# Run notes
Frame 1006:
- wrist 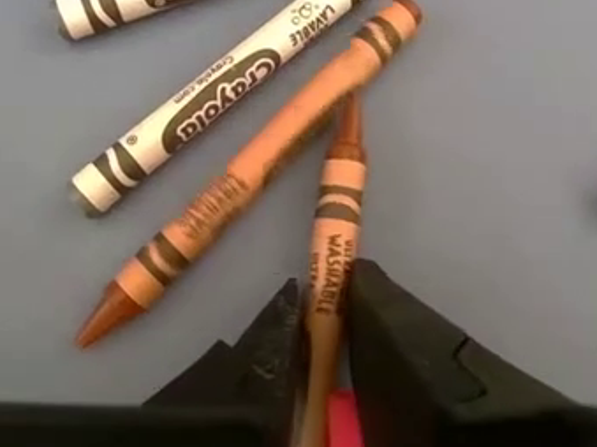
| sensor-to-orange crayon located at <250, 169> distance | 10.6 cm |
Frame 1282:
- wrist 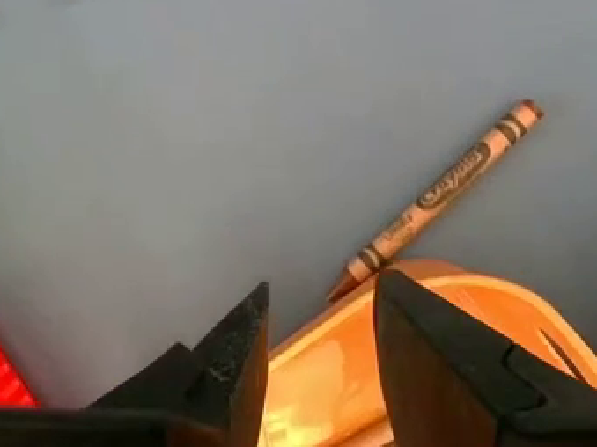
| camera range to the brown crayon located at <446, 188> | 18.8 cm |
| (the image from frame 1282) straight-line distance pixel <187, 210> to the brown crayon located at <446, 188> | 8.7 cm |
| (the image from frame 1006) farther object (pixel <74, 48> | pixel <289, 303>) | Pixel <74, 48> |
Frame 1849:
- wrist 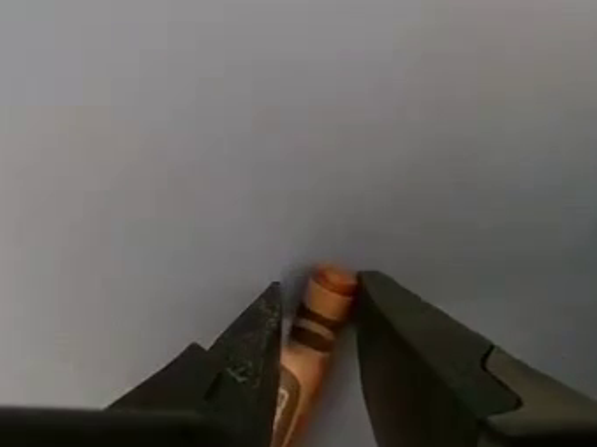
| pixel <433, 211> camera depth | 10.2 cm |
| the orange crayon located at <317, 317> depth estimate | 10.3 cm |
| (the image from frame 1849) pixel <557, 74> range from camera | 9.8 cm |
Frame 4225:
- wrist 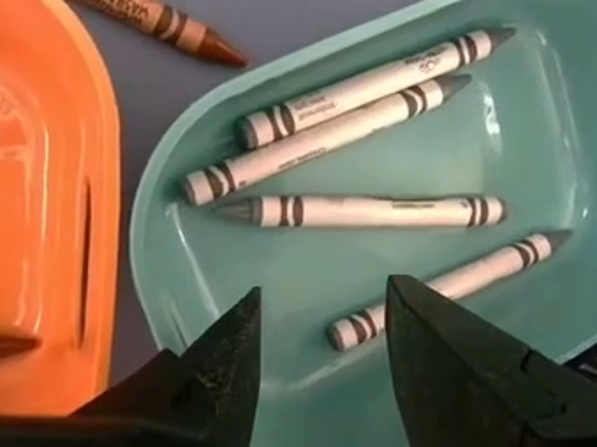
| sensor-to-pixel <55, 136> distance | 13.4 cm |
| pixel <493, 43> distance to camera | 17.2 cm |
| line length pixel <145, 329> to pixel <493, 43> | 13.1 cm |
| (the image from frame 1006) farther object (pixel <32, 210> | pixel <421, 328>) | Pixel <32, 210> |
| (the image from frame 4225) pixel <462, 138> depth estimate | 17.9 cm |
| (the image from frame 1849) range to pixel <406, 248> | 10.3 cm |
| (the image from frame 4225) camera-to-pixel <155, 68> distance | 14.5 cm |
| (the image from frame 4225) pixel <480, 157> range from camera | 18.2 cm |
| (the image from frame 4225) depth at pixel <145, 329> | 15.7 cm |
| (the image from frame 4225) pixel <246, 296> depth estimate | 9.3 cm |
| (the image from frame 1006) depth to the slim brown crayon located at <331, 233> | 10.2 cm |
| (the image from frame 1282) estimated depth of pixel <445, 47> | 18.6 cm |
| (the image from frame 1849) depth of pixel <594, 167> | 10.2 cm |
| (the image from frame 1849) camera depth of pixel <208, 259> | 10.1 cm |
